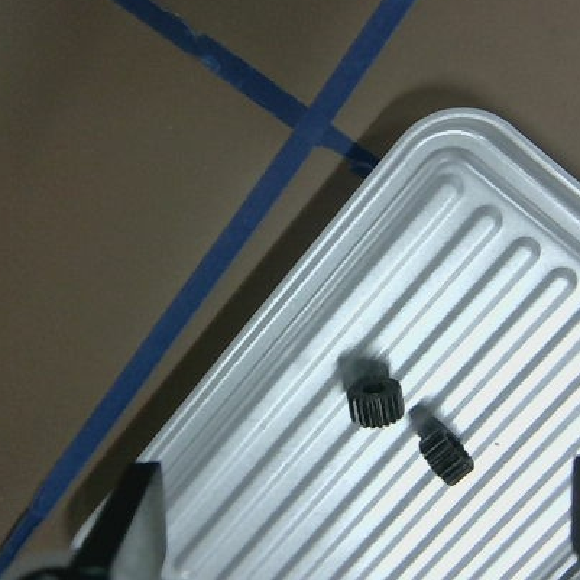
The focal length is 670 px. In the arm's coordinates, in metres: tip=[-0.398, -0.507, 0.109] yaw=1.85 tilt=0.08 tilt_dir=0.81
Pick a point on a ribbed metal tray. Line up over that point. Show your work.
Ribbed metal tray: at (524, 316)
Going straight down, the gripper lands at: (333, 328)
Offset right in the image ≈ 0.077 m
Offset up in the image ≈ 0.004 m
Image right, in the arm's axes = (cos(yaw), sin(yaw)) = (cos(1.85), sin(1.85)) = (-0.276, 0.961)
Image up, in the arm's axes = (-sin(yaw), cos(yaw)) = (-0.961, -0.276)
Move = offset right × image right + offset up × image up = 0.077 × (-0.276, 0.961) + 0.004 × (-0.961, -0.276) = (-0.025, 0.073) m
Goal = tip + move = (-0.398, -0.507) + (-0.025, 0.073) = (-0.423, -0.434) m
Distance to move = √((-0.025)² + 0.073²) = 0.077 m
Lined up already (within 0.02 m)? 0.077 ≥ 0.02, so no
